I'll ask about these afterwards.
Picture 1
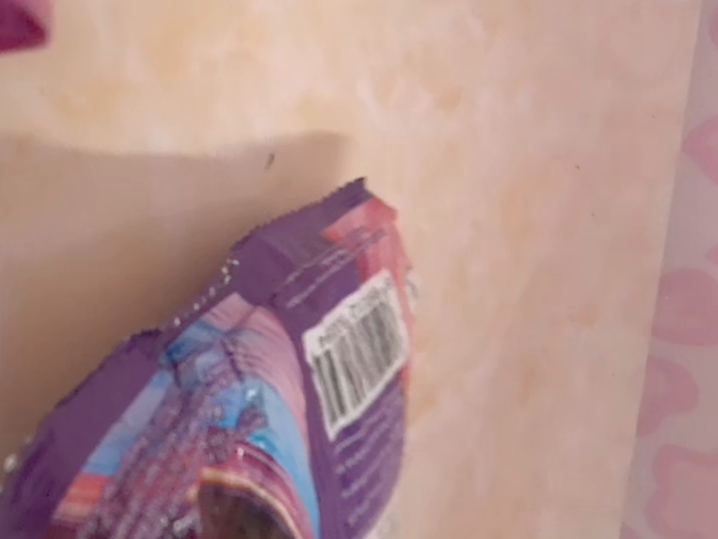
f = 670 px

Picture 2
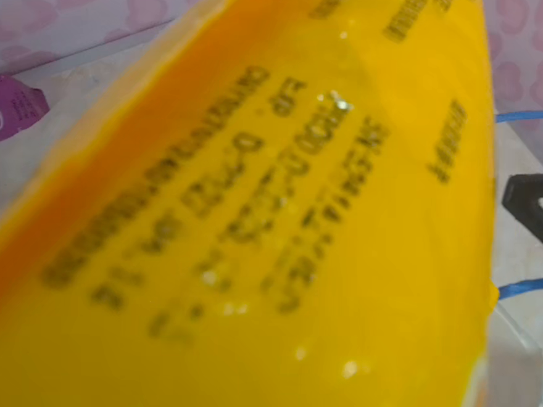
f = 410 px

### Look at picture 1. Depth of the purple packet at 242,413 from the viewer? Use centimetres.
About 9.1 cm.

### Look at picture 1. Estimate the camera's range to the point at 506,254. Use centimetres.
About 28.6 cm.

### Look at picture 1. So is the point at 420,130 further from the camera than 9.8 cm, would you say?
Yes.

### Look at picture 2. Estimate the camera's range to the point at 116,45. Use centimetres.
About 58.4 cm.

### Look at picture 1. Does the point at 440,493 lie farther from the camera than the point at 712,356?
No.

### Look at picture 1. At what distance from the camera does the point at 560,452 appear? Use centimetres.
About 38.8 cm.

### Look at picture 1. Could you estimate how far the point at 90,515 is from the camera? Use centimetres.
About 6.8 cm.

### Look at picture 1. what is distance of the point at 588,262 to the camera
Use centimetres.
About 38.5 cm.

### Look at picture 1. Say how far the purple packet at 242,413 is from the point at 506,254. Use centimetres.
About 20.7 cm.

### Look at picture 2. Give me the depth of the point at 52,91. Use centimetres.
About 55.2 cm.

